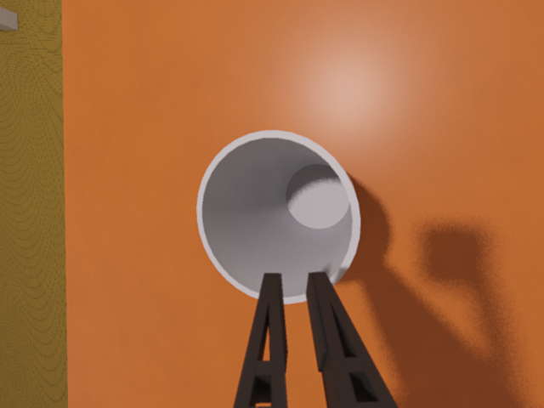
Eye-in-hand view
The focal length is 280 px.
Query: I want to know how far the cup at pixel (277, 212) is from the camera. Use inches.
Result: Approx. 8.0 in
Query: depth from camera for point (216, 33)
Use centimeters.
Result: Approx. 22.5 cm
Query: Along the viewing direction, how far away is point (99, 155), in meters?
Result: Approx. 0.296 m
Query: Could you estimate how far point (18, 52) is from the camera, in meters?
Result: Approx. 1.290 m
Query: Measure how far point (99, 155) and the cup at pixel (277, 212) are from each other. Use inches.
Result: Approx. 8.6 in
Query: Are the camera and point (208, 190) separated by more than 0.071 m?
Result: Yes
